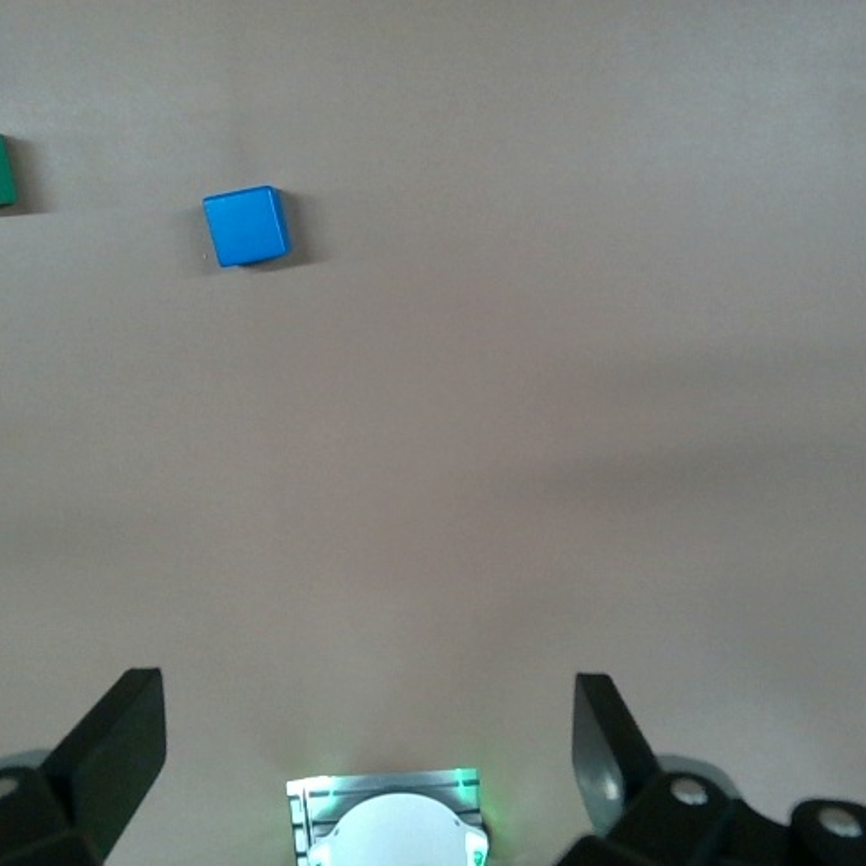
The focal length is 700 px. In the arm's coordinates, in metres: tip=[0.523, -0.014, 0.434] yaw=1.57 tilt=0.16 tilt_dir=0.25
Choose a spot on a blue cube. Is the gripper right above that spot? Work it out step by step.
Blue cube: pixel (248, 224)
Going straight down, the gripper lands at: (382, 365)
Gap right in the picture ≈ -0.094 m
Gap up in the picture ≈ 0.114 m
Picture right, in the arm's axes = (cos(yaw), sin(yaw)) = (cos(1.57), sin(1.57)) = (0.001, 1.000)
Picture up, in the arm's axes = (-sin(yaw), cos(yaw)) = (-1.000, 0.001)
Move = gap right · picture right + gap up · picture up = -0.094 · (0.001, 1.000) + 0.114 · (-1.000, 0.001) = (-0.114, -0.094) m
Goal = tip + move = (0.523, -0.014) + (-0.114, -0.094) = (0.409, -0.108) m
Distance to move = √((-0.114)² + (-0.094)²) = 0.148 m
Lined up (within 0.02 m)? 0.148 ≥ 0.02, so no
